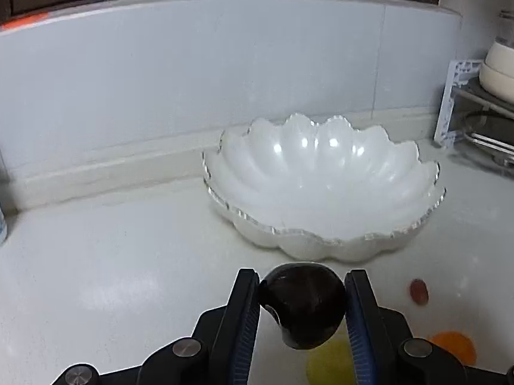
(1) gripper aperture needed for the plum?
Solution: To grasp the plum, the gripper must open about 2.5 centimeters.
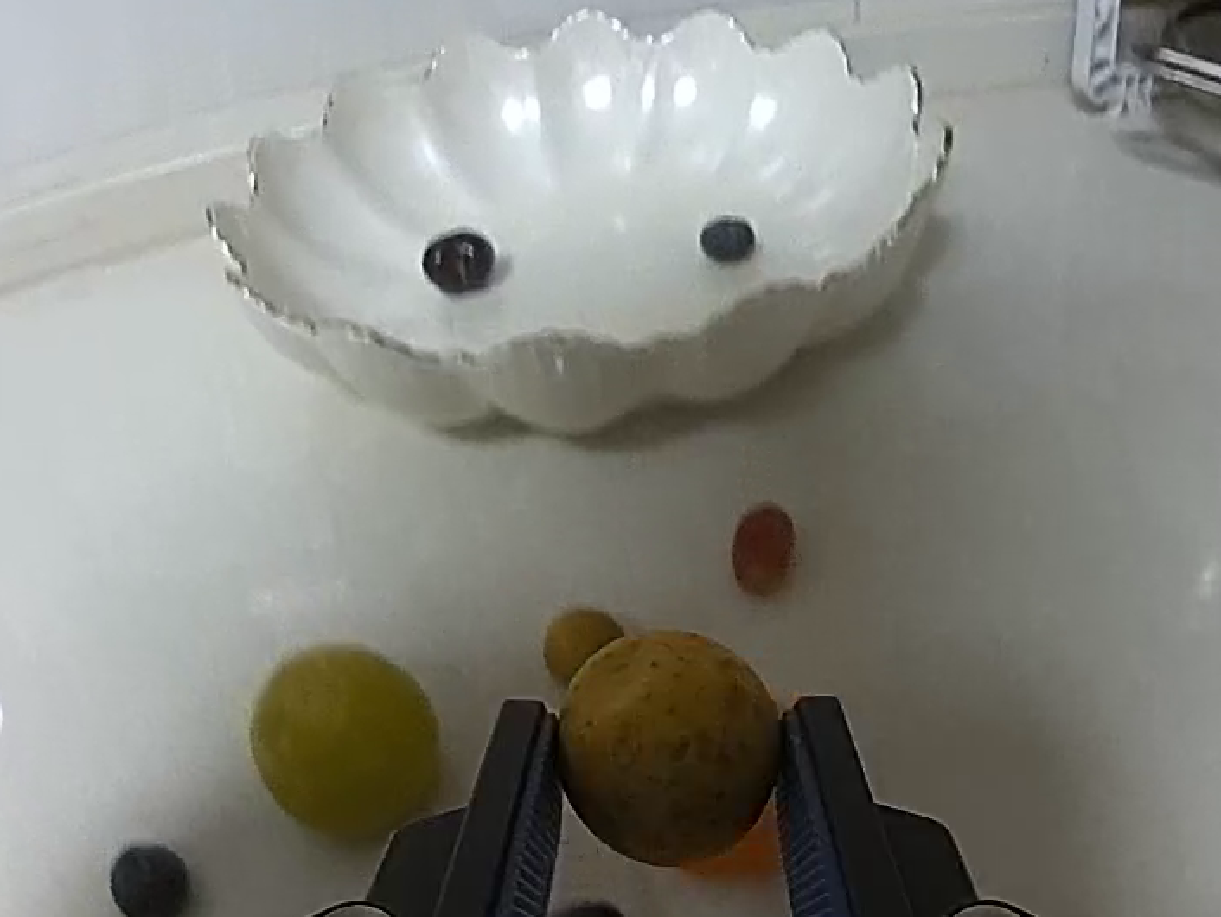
(2) gripper aperture needed for the speckled yellow fruit?
Solution: To grasp the speckled yellow fruit, the gripper must open about 2.4 centimeters.
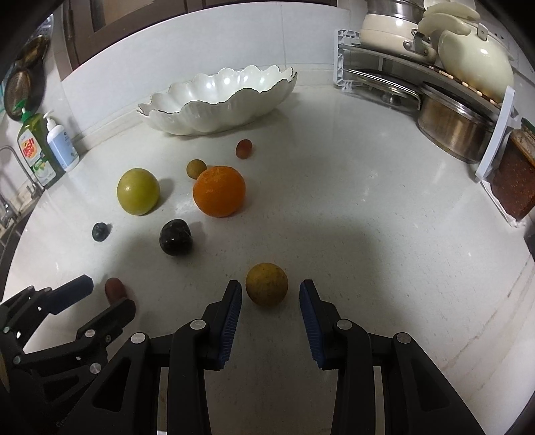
(3) gripper aperture needed for the small yellow-brown fruit?
Solution: To grasp the small yellow-brown fruit, the gripper must open about 2.6 centimeters.
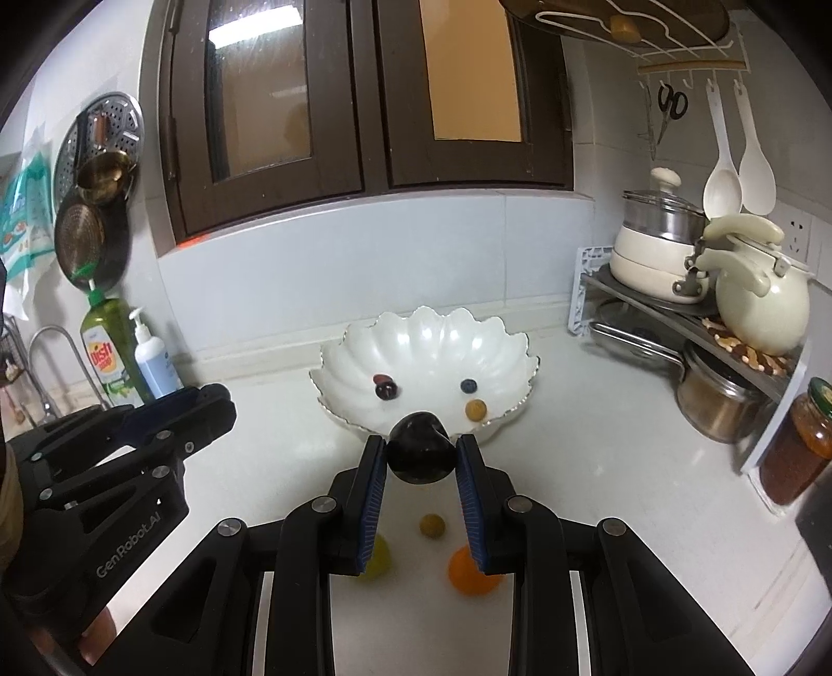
(4) gripper aperture needed for the bigger plum?
Solution: To grasp the bigger plum, the gripper must open about 2.5 centimeters.
